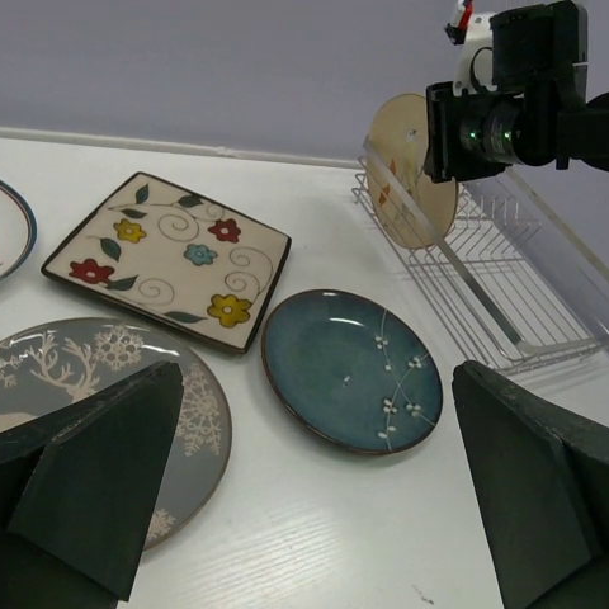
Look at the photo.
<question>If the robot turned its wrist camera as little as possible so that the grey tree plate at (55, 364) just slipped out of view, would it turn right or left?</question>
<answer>right</answer>
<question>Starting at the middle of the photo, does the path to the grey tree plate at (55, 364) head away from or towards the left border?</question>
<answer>towards</answer>
